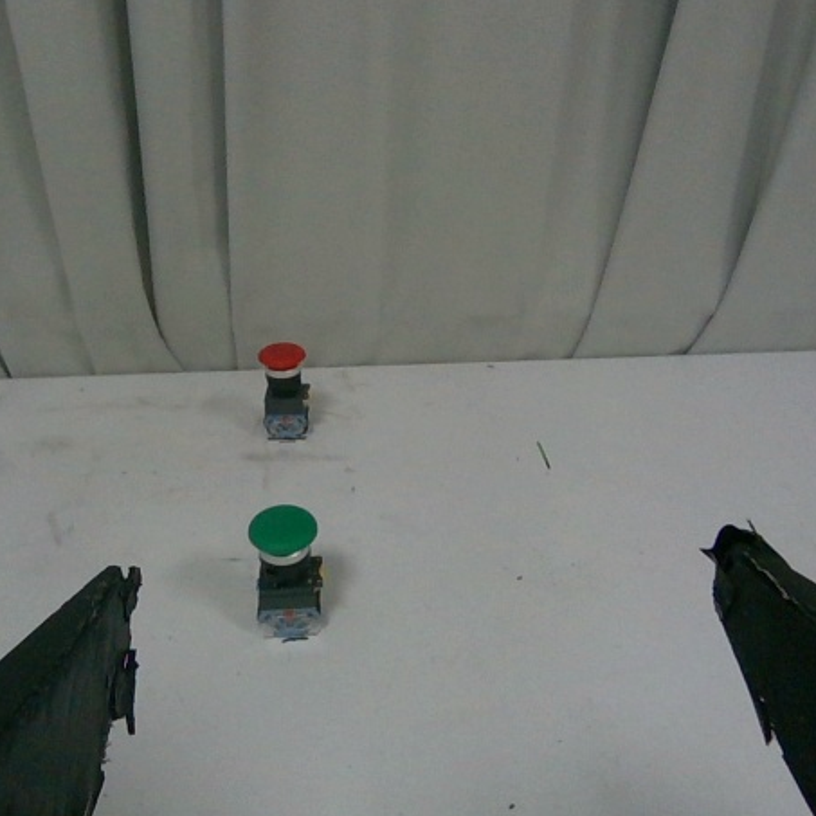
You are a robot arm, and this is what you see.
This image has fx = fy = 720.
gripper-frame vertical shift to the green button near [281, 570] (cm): down: 20.4
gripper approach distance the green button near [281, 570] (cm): 22.1
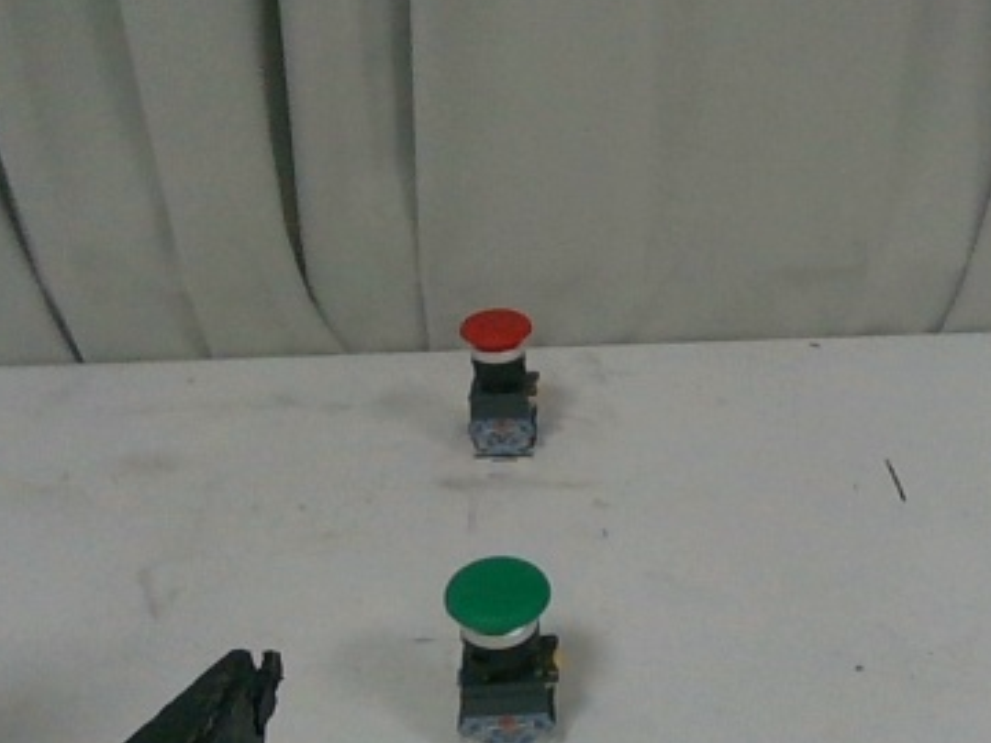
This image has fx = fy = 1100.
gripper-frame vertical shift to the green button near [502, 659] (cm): down: 20.6
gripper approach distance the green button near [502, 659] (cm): 22.1
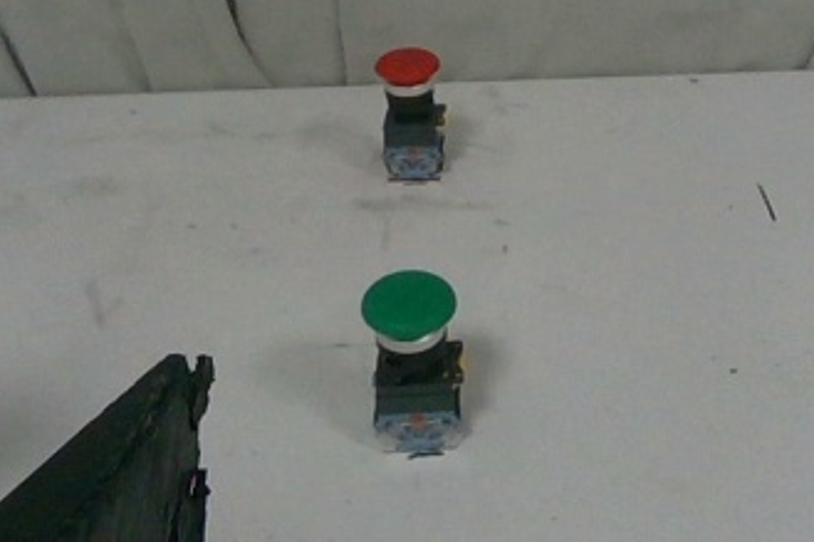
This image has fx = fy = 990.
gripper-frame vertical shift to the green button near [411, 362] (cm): down: 20.6
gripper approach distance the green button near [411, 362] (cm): 22.1
